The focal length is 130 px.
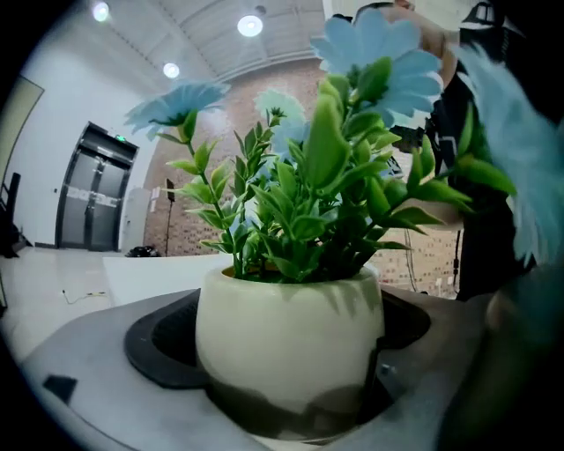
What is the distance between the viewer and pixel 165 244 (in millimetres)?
2224

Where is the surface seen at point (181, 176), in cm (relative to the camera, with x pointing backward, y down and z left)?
(-233.3, -101.1, 220.2)

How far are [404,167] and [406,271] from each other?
1.34 m

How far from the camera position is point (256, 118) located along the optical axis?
2.05 meters

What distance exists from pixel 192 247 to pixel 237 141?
200.1 centimetres

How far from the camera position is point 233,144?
2079 millimetres

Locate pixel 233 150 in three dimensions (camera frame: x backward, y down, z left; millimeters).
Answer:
(-2055, -1284, 910)

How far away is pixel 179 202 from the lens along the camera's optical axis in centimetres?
224.0

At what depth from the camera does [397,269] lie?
4.006 feet

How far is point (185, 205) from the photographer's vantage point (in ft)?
7.12

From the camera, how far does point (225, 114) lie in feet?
7.54

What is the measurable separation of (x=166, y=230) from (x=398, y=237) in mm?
3922

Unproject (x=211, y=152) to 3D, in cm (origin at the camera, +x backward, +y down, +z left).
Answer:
(-218.5, -136.4, 140.7)

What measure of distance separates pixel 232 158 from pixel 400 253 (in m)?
2.77

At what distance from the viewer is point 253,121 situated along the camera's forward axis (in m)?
2.05

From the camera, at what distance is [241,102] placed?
2.25m
